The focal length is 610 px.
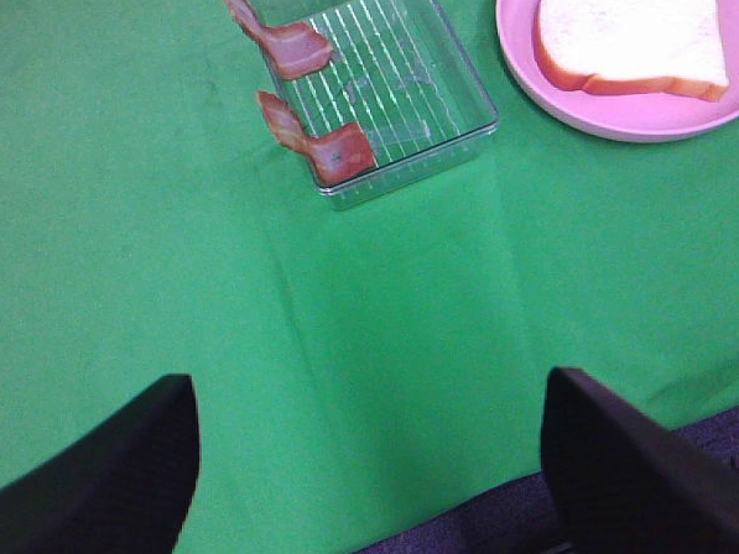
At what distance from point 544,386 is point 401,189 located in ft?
0.554

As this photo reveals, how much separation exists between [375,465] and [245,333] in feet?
0.408

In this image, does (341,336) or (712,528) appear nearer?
(712,528)

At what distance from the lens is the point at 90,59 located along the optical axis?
50.1 cm

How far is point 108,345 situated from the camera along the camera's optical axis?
428mm

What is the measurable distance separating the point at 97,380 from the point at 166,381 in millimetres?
347

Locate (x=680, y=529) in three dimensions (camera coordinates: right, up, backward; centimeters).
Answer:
(3.7, -3.0, -7.5)

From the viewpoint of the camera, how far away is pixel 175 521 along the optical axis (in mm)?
109

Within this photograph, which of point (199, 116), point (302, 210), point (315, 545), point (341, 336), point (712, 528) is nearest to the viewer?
point (712, 528)

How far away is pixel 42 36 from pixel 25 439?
32.9 centimetres

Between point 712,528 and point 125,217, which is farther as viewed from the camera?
point 125,217

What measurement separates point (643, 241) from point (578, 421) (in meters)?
0.359

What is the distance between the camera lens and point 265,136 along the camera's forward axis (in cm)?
46.9

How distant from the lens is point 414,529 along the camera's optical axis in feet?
1.313

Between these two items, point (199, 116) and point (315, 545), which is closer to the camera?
point (315, 545)

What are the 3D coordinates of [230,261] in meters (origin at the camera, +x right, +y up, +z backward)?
(-0.100, 0.011, -0.440)

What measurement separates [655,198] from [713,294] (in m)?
0.076

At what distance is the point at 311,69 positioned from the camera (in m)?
0.481

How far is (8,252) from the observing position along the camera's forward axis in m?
0.454

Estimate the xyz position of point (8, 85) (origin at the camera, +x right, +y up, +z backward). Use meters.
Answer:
(-0.296, 0.157, -0.498)

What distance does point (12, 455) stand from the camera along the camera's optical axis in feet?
1.347

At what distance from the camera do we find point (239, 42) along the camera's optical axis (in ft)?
1.628

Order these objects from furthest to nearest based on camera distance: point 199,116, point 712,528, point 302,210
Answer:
point 199,116 > point 302,210 > point 712,528
